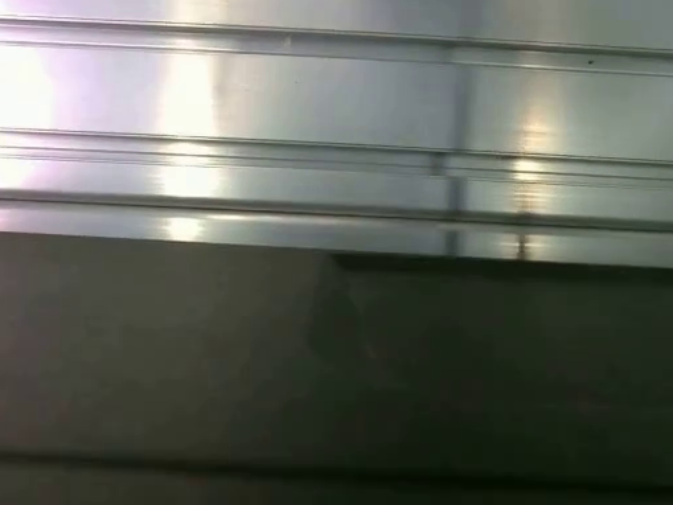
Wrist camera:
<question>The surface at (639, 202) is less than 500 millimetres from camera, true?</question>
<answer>Yes</answer>
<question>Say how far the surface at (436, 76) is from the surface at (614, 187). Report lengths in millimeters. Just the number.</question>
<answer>87</answer>
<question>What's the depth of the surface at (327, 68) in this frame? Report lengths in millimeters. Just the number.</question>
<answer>196</answer>
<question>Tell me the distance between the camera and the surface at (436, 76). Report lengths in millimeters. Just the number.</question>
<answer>201</answer>
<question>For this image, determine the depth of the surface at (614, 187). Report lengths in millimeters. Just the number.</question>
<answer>213</answer>
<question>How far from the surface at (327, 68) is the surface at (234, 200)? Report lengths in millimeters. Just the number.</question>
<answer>64</answer>
